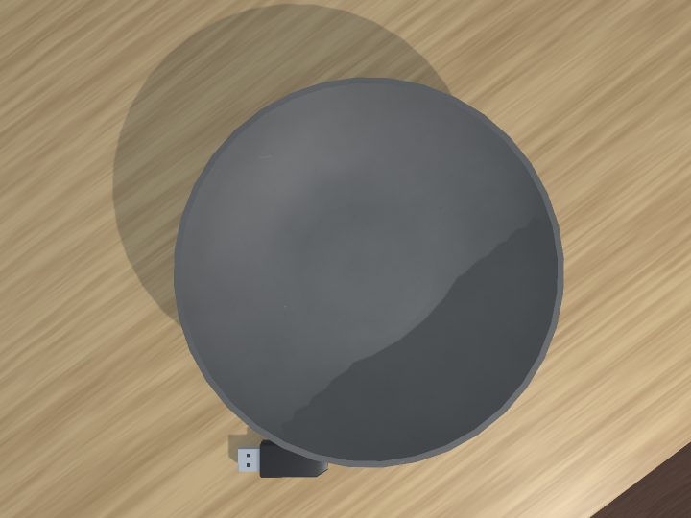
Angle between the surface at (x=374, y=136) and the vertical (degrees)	53
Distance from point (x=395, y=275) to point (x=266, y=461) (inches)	5
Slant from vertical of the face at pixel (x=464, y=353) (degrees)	55
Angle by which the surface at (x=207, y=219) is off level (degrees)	55
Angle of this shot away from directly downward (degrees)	1
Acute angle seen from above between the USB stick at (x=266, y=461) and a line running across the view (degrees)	1
